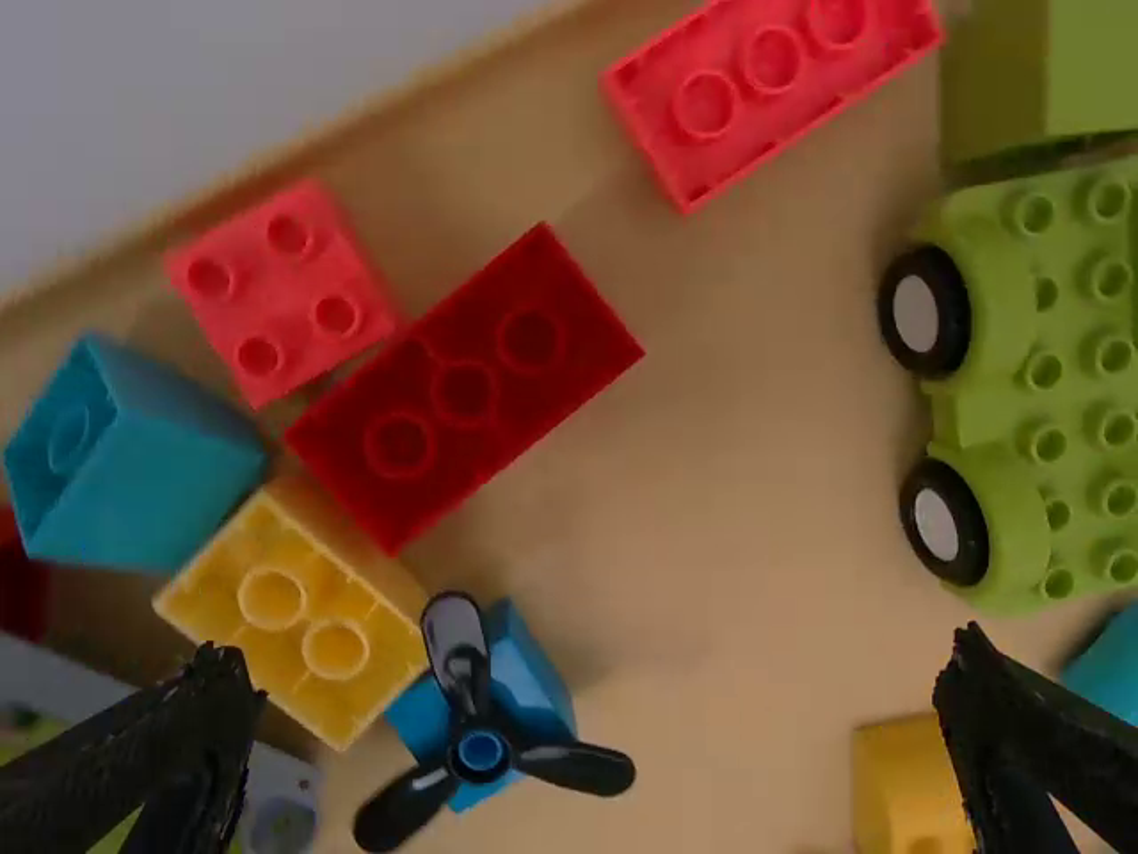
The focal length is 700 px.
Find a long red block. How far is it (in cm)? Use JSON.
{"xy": [523, 342], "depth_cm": 13.9}
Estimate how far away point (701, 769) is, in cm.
18.2
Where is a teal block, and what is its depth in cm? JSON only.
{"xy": [128, 463], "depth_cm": 12.6}
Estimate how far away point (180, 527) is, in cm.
14.1
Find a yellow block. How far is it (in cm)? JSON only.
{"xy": [290, 586], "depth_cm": 14.4}
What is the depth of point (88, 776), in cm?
6.4
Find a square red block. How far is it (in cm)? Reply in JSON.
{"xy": [278, 285], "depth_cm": 13.2}
